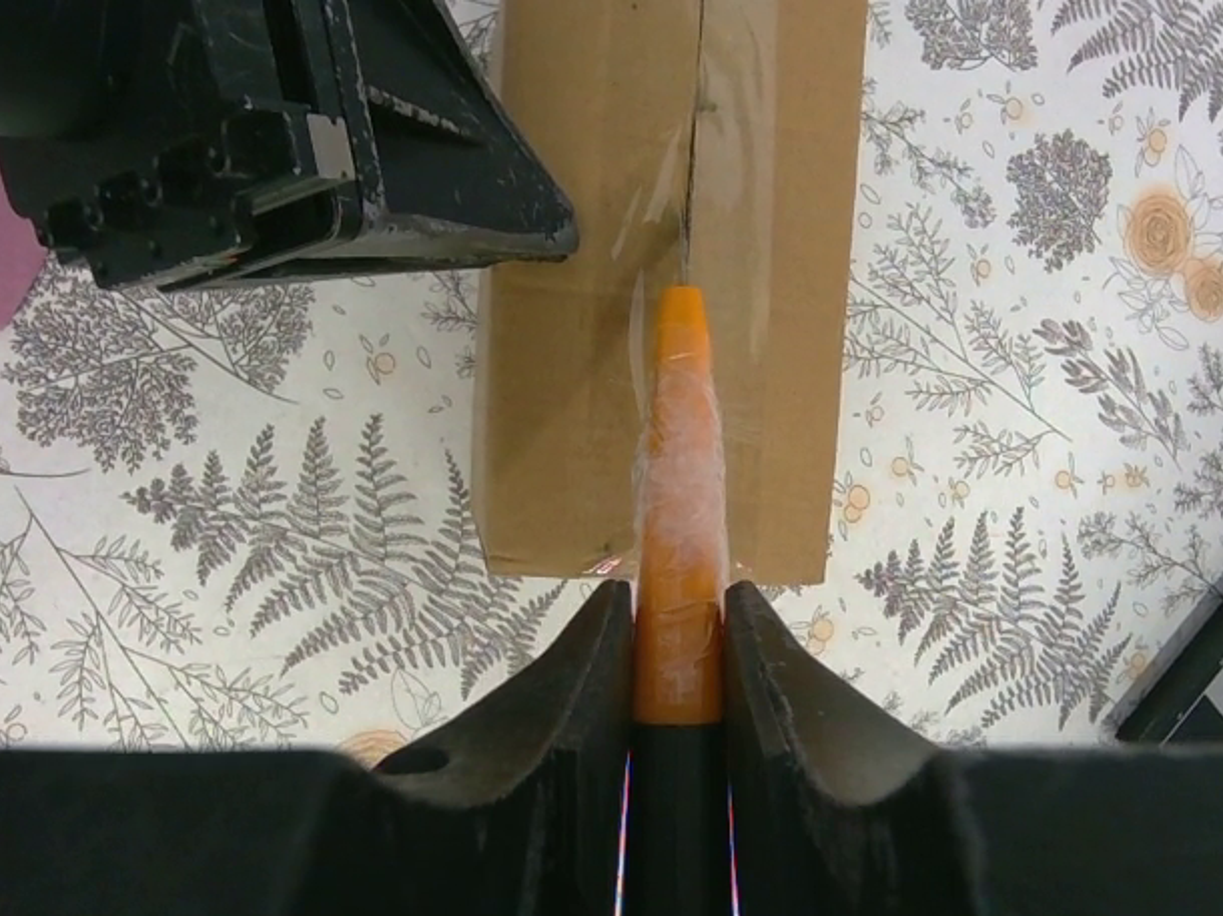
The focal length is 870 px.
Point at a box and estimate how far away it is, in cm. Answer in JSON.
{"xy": [734, 71], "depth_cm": 22.5}
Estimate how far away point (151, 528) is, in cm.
30.3
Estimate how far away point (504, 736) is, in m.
0.081
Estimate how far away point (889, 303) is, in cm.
37.7
